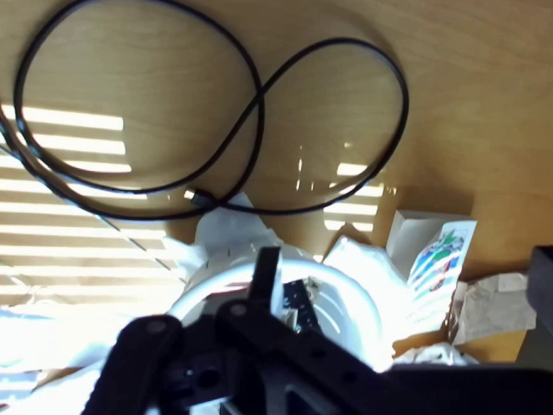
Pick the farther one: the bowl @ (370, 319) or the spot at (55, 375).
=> spot at (55, 375)
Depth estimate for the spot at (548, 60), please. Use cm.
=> 59.4
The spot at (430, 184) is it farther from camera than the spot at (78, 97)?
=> yep
